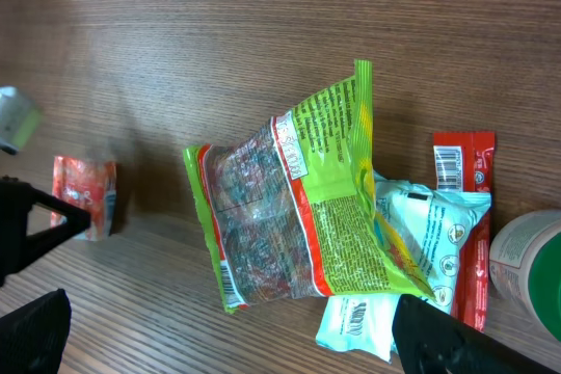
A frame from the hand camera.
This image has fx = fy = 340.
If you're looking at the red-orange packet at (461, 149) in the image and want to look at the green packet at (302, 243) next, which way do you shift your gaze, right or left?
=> Left.
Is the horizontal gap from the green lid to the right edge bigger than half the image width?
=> No.
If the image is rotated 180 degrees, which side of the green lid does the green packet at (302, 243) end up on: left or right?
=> Right.
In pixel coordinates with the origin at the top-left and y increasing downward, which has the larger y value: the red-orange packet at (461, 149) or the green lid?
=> The green lid.
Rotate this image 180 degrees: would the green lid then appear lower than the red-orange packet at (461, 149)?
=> No.
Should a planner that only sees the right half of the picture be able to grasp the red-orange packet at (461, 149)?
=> Yes.
